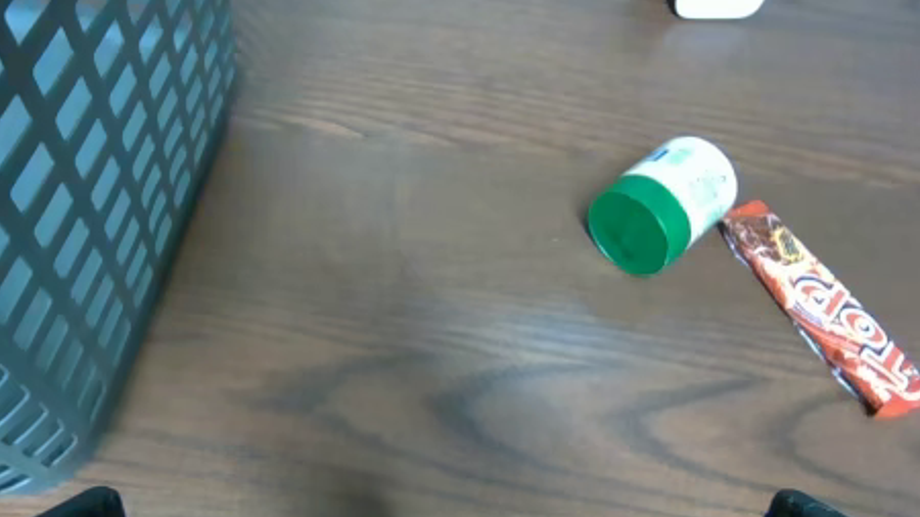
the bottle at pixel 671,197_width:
2.4 in
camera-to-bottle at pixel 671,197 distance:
16.5 in
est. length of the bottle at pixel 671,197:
4.0 in
